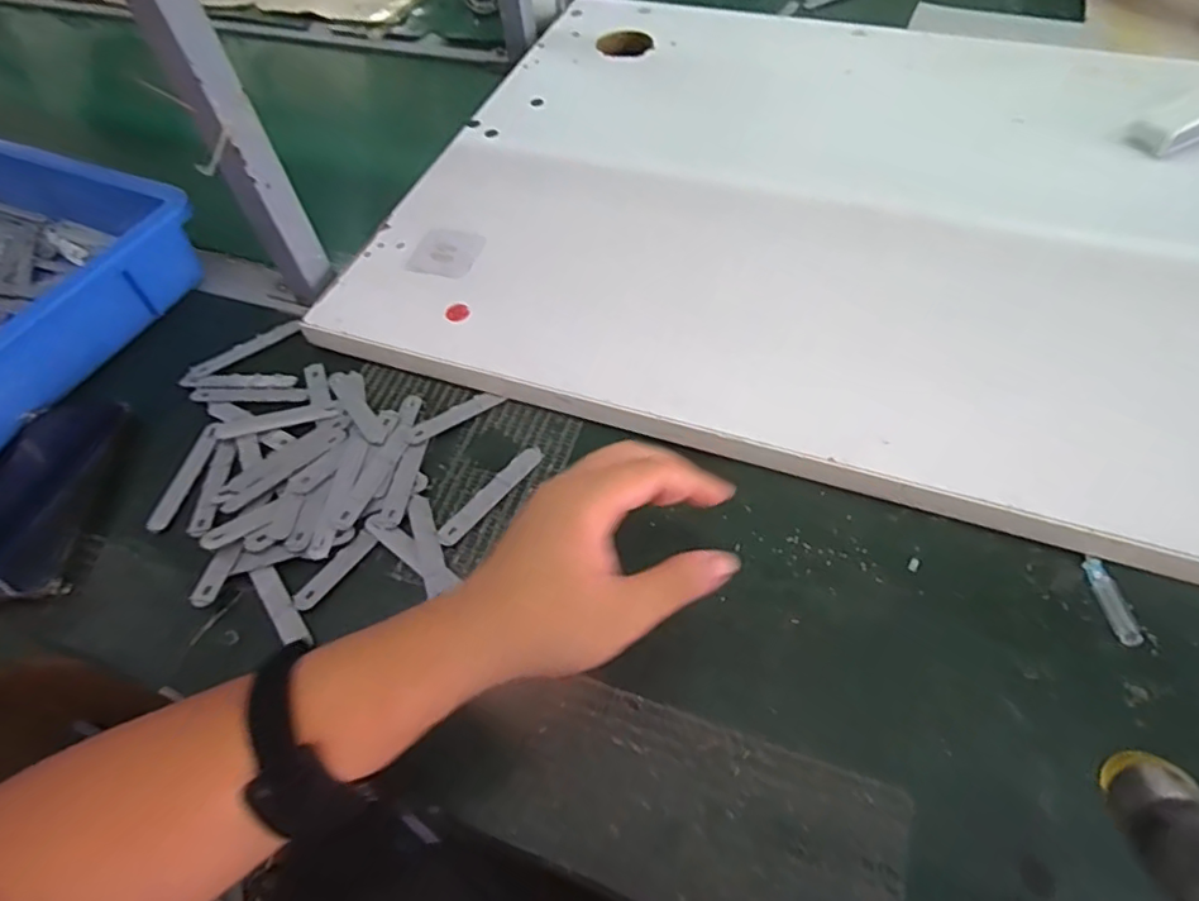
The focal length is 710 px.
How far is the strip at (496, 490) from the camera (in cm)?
49.7
